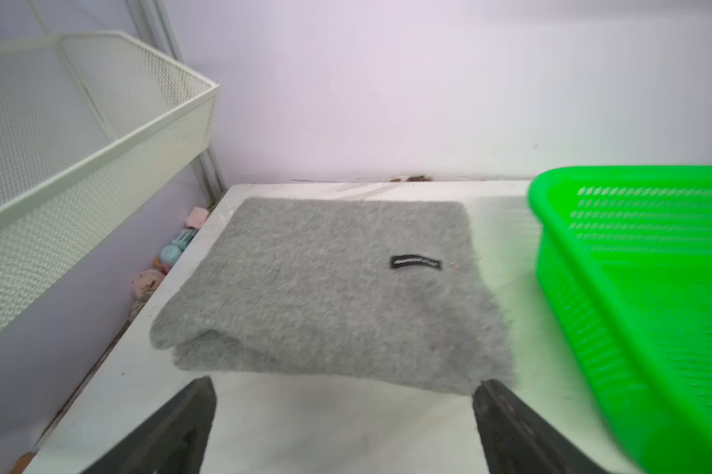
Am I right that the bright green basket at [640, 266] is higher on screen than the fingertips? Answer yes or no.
Yes

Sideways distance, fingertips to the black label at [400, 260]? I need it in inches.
2.1 inches to the right

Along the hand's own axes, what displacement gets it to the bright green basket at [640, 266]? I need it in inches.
12.4 inches to the right, then 2.7 inches down, then 7.4 inches forward

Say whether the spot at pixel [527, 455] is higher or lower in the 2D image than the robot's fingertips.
Lower

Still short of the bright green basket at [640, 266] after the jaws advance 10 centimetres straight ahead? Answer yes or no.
Yes

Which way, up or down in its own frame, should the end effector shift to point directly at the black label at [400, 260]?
Down

